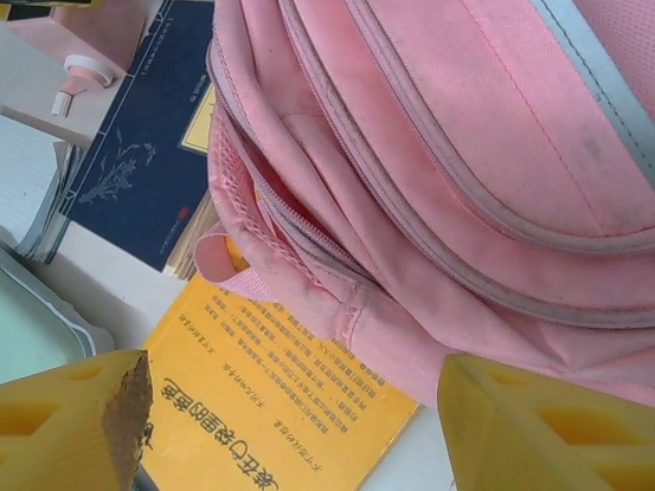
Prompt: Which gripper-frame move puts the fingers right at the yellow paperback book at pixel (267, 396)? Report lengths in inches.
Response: left 0.5, down 4.9 and forward 4.0

